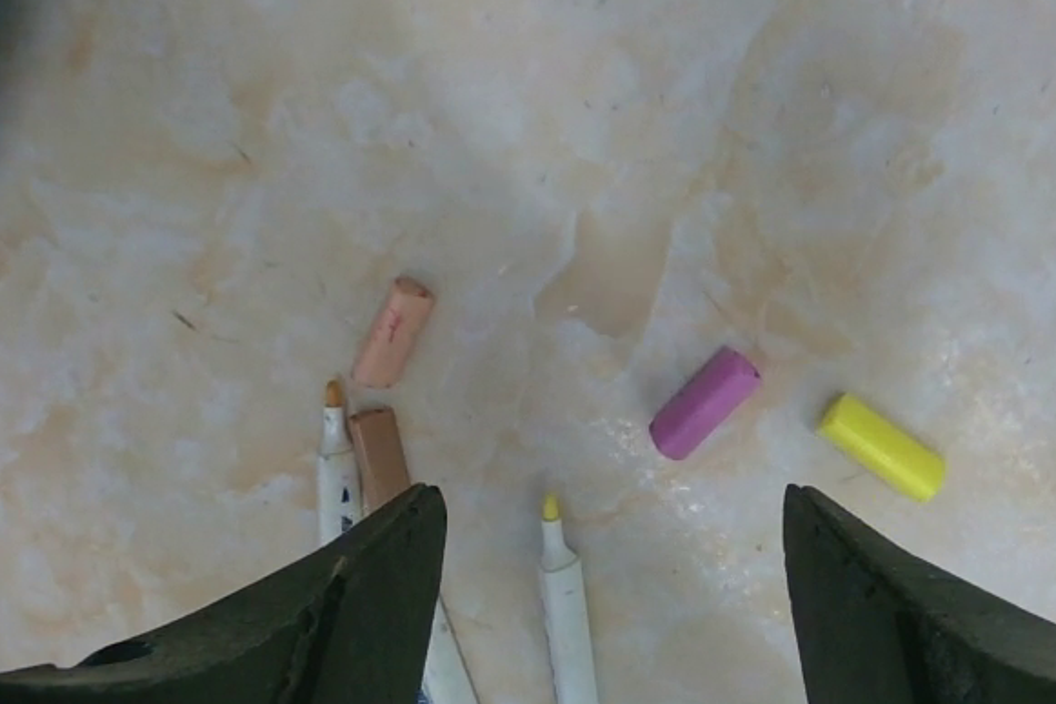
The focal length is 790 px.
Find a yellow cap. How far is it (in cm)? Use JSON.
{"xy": [853, 426], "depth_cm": 18.7}
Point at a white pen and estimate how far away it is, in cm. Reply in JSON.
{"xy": [564, 603], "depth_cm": 22.3}
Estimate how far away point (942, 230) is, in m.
0.18
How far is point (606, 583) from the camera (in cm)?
22.6
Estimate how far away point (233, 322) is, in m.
0.23
